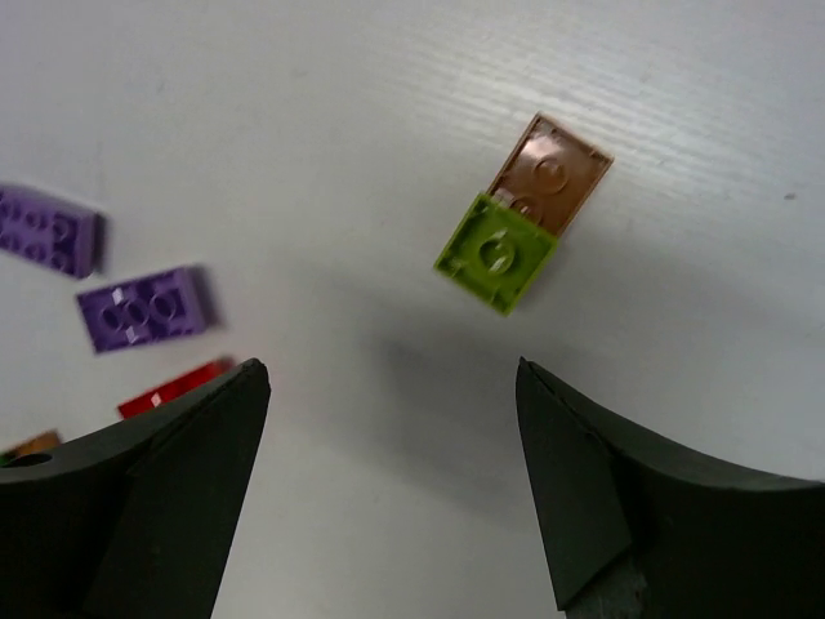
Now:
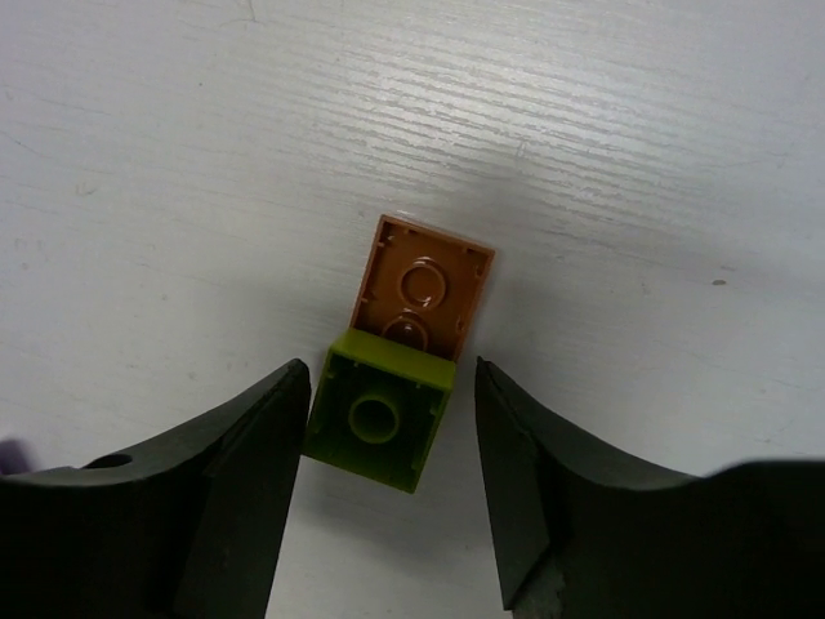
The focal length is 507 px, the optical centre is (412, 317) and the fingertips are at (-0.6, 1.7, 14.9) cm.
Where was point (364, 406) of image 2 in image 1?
[488, 245]
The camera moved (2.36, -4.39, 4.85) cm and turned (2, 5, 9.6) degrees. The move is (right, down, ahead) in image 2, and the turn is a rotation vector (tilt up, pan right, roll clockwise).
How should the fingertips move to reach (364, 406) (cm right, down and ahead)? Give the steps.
In image 1: (488, 245)
Lens distortion: small
With the camera's turn undone = (488, 245) rotated by (-2, -5, -9.6) degrees = (432, 256)
Disparity in y = 256 - 406 = -150 px
Pixels from centre = 256 - 317 = -61 px
Depth = (focal length * move down - pixels from centre * move ahead) / disparity = (507 * (-4.39) - (-61) * 4.85) / (-150) = (-2225.73 - (-295.85)) / (-150) = -1929.88 / (-150) = 12.9 cm
Right of the camera = (x - centre x) * depth / focal length = (364 - 412) * 12.9 / 507 = -1.2 cm
Down from the camera = (y - centre y) * depth / focal length = (406 - 317) * 12.9 / 507 = 2.3 cm
From the fingertips = (right, down, depth) - fingertips = (-1.2, 2.3, 12.9) - (-0.6, 1.7, 14.9) = (-0.6, 0.6, -2.0) cm
If I closed now, would that point be between the fingertips? maybe
